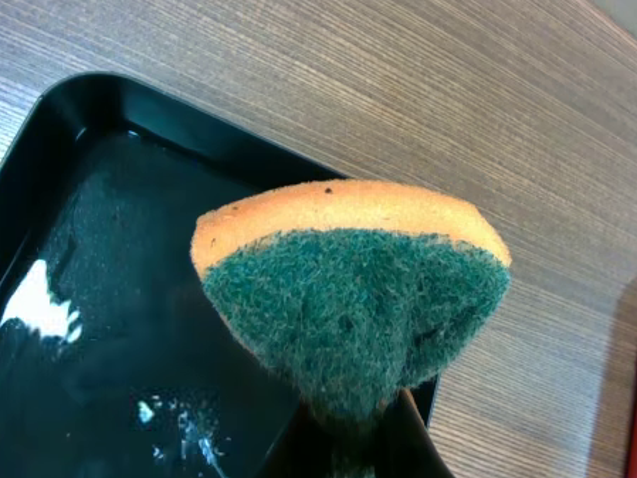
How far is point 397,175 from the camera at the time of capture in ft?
0.851

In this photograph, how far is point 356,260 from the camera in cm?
7.4

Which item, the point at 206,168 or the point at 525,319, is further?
the point at 525,319

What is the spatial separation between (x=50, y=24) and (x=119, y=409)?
17.2 centimetres

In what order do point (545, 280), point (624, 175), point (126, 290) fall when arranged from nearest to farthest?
1. point (126, 290)
2. point (545, 280)
3. point (624, 175)

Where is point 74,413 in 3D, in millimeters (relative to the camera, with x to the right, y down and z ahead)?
(-97, 70, 193)

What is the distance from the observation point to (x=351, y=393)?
3.01 inches

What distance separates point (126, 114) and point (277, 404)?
145 millimetres

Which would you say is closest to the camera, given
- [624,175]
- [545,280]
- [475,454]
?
[475,454]

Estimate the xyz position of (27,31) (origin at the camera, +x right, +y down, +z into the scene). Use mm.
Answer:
(-127, -91, 211)

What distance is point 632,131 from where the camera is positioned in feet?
1.088

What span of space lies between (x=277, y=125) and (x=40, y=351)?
0.476 ft

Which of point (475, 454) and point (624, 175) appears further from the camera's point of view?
point (624, 175)

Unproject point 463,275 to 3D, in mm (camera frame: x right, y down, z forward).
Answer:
(24, 6, 76)

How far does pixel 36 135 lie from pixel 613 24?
1.317ft

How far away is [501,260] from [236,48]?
0.206 metres

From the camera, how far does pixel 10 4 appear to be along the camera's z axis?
211 mm

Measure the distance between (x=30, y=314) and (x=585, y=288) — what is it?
1.010 feet

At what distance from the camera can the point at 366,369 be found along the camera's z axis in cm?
7.6

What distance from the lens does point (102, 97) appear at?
7.38 inches

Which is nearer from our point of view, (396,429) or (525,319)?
(396,429)

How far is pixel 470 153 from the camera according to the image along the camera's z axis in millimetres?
278

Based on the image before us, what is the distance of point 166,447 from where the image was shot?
20.0cm
